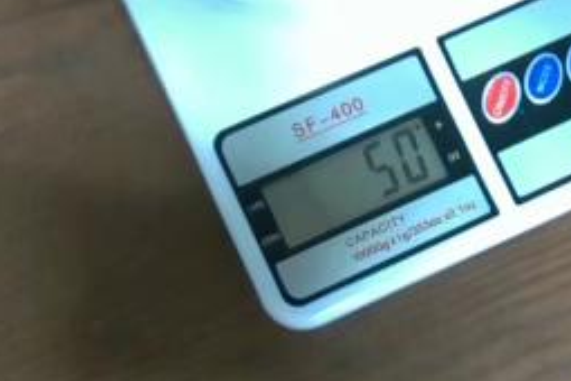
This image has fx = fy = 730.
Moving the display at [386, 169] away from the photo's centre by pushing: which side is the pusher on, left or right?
left

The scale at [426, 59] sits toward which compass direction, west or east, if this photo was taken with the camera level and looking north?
east

